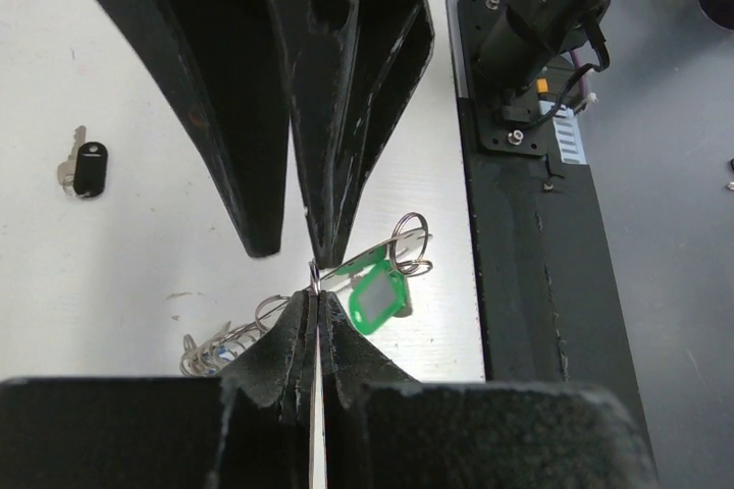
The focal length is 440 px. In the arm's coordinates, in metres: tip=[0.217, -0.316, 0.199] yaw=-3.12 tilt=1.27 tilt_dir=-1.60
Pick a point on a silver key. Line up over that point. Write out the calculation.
Silver key: at (66, 168)
Spot straight below the gripper: (276, 367)
Gap right in the picture ≈ -0.168 m
Gap up in the picture ≈ 0.142 m
Picture right, in the arm's axes = (cos(yaw), sin(yaw)) = (cos(-3.12), sin(-3.12)) = (-1.000, -0.022)
Picture up, in the arm's axes = (-sin(yaw), cos(yaw)) = (0.022, -1.000)
Move = gap right * picture right + gap up * picture up = -0.168 * (-1.000, -0.022) + 0.142 * (0.022, -1.000) = (0.171, -0.138) m
New position = tip + move = (0.217, -0.316) + (0.171, -0.138) = (0.388, -0.454) m
Distance to move = sqrt(0.171^2 + (-0.138)^2) = 0.220 m
Lined up before the move (within 0.02 m)? 0.220 >= 0.02, so no
